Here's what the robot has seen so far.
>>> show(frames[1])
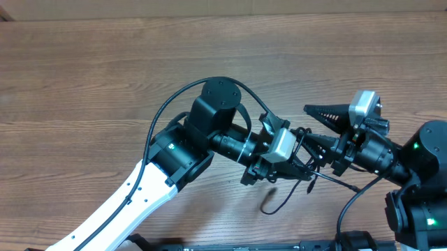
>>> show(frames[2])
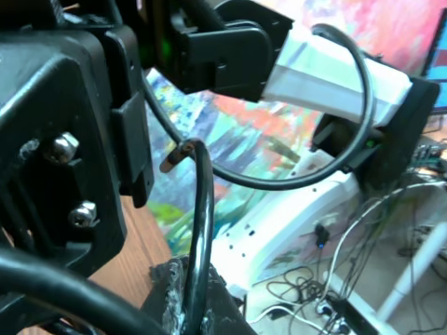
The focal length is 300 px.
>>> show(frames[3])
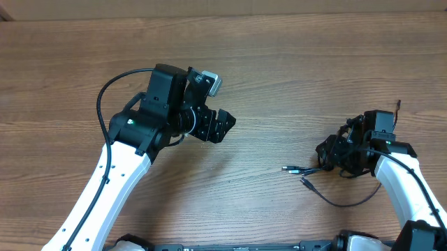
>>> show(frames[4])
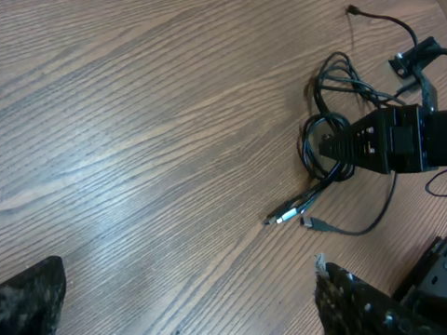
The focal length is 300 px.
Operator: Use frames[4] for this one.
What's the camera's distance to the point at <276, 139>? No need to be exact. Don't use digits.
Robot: Forty-two centimetres.
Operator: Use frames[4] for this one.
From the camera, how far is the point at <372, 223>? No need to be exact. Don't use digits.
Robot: Forty-six centimetres.
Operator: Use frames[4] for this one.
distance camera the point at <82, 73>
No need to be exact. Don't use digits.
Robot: Thirty-two centimetres.
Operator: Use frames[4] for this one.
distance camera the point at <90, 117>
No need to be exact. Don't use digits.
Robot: Thirty-one centimetres.
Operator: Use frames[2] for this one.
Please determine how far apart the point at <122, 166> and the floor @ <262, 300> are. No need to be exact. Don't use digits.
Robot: One hundred fifty-nine centimetres.
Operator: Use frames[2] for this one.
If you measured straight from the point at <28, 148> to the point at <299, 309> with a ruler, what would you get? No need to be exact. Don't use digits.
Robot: One hundred sixty-eight centimetres.
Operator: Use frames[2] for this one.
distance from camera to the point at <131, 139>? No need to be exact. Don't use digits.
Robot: Ten centimetres.
